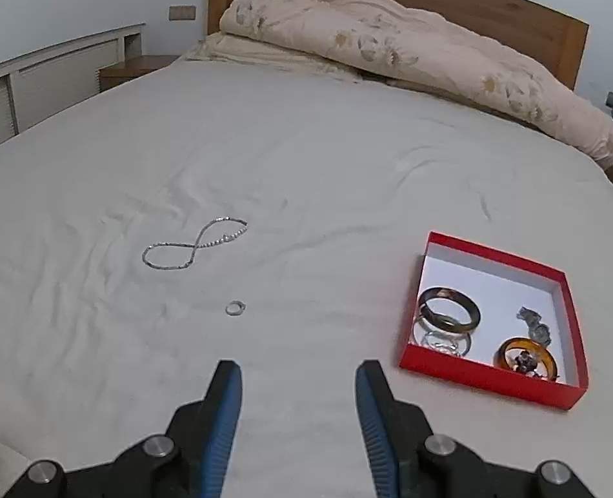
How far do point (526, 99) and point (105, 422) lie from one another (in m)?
1.497

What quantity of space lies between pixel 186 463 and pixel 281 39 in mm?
1591

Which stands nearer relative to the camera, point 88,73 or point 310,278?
point 310,278

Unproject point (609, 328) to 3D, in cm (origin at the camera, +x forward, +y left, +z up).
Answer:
(44.2, -43.8, -10.7)

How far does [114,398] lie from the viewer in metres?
0.306

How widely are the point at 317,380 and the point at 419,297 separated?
0.164 m

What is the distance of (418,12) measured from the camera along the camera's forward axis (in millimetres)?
1440

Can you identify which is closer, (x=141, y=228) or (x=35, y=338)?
(x=35, y=338)

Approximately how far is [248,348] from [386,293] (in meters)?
0.177

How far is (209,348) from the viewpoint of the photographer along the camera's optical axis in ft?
1.202

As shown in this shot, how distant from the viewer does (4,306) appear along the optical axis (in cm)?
36.5

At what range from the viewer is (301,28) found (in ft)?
4.494

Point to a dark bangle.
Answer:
(448, 318)

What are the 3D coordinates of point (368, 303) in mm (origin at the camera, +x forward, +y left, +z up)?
(440, -69, -61)

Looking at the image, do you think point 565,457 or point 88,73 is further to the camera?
point 88,73

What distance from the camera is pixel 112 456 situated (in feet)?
0.858

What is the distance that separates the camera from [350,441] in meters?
0.302

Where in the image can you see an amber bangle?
[528, 354]

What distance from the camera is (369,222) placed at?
579 mm
